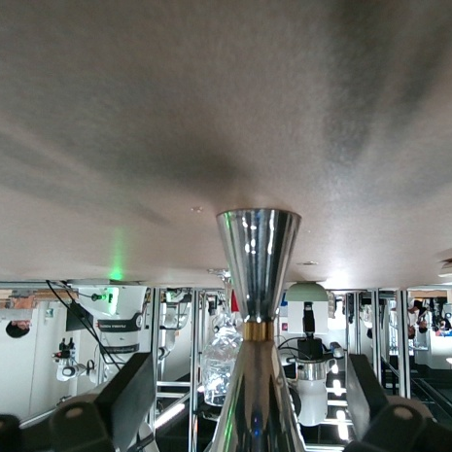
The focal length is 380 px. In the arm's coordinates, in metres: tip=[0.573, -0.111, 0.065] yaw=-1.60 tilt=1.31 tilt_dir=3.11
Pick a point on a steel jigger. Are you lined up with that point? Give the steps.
Steel jigger: pixel (258, 293)
Spot straight below the gripper: (249, 333)
Gap right in the picture ≈ 0.004 m
Gap up in the picture ≈ 0.001 m
Picture right, in the arm's axes = (cos(yaw), sin(yaw)) = (cos(-1.60), sin(-1.60)) = (-0.029, -1.000)
Picture up, in the arm's axes = (-sin(yaw), cos(yaw)) = (1.000, -0.029)
Move = gap right × picture right + gap up × picture up = 0.004 × (-0.029, -1.000) + 0.001 × (1.000, -0.029) = (0.001, -0.004) m
New position = tip + move = (0.573, -0.111) + (0.001, -0.004) = (0.574, -0.115) m
Distance to move = √(0.001² + (-0.004)²) = 0.004 m
Lined up (within 0.02 m)? 0.004 < 0.02, so yes
